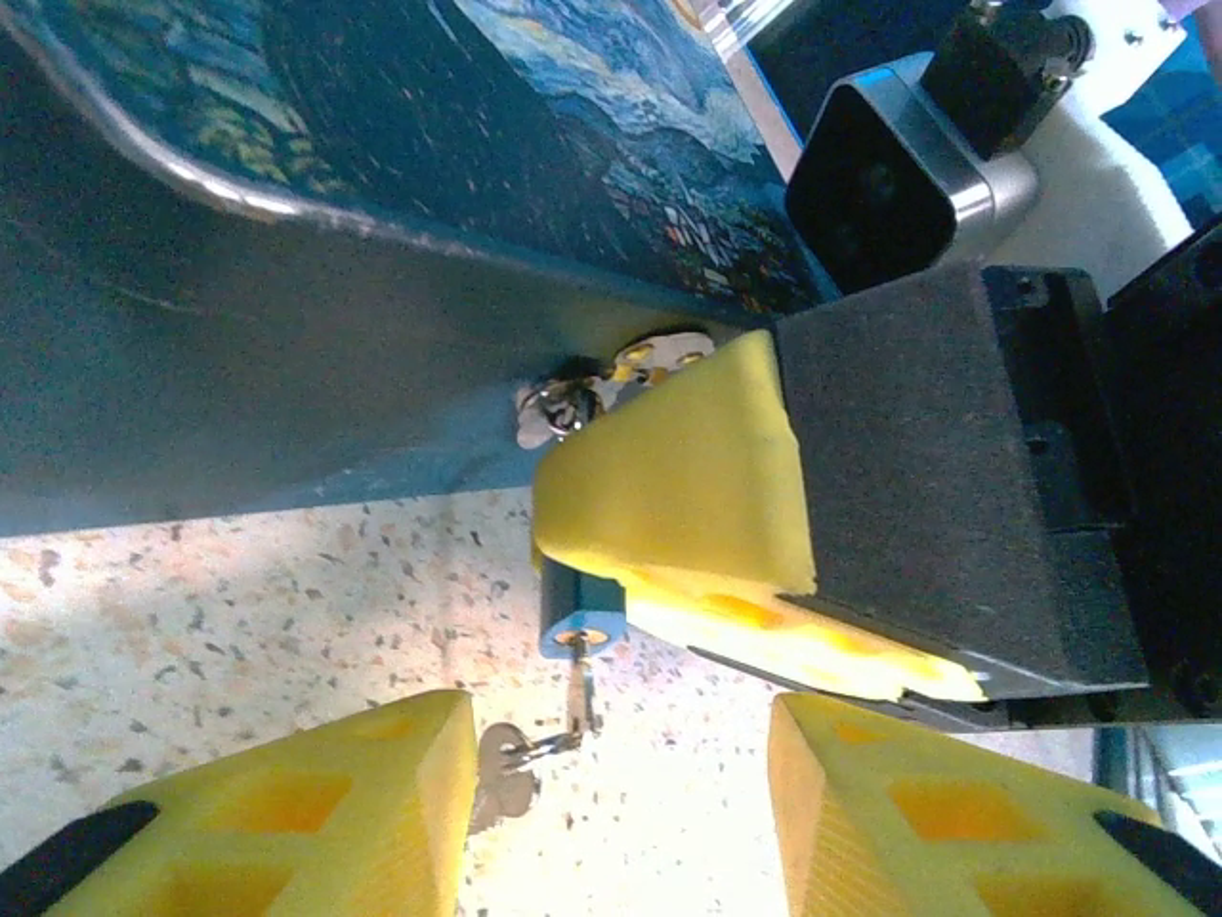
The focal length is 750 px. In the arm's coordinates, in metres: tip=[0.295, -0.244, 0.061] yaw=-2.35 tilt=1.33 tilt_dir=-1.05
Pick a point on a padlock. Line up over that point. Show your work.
Padlock: pixel (581, 610)
Spot straight below the gripper: (389, 815)
Offset right in the picture: about 0.000 m
Offset up in the picture: about 0.020 m
Picture right, in the arm's axes = (cos(yaw), sin(yaw)) = (cos(-2.35), sin(-2.35)) = (-0.703, -0.711)
Picture up, in the arm's axes = (-sin(yaw), cos(yaw)) = (0.711, -0.703)
Move = offset right * picture right + offset up * picture up = 0.000 * (-0.703, -0.711) + 0.020 * (0.711, -0.703) = (0.014, -0.014) m
Goal = tip + move = (0.295, -0.244) + (0.014, -0.014) = (0.309, -0.258) m
Length of the move = sqrt(0.014^2 + (-0.014)^2) = 0.01980 m
Lined up before moving (within 0.02 m)? 0.01980 < 0.02, so yes
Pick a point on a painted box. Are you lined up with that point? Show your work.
Painted box: pixel (287, 363)
Spot straight below the gripper: (389, 815)
Offset right in the picture: about -0.054 m
Offset up in the picture: about 0.026 m
Picture right, in the arm's axes = (cos(yaw), sin(yaw)) = (cos(-2.35), sin(-2.35)) = (-0.703, -0.711)
Picture up, in the arm's axes = (-sin(yaw), cos(yaw)) = (0.711, -0.703)
Move = offset right * picture right + offset up * picture up = -0.054 * (-0.703, -0.711) + 0.026 * (0.711, -0.703) = (0.056, 0.020) m
Goal = tip + move = (0.295, -0.244) + (0.056, 0.020) = (0.351, -0.224) m
Length of the move = sqrt(0.056^2 + 0.020^2) = 0.059 m
Lined up (within 0.02 m)? 0.059 >= 0.02, so no
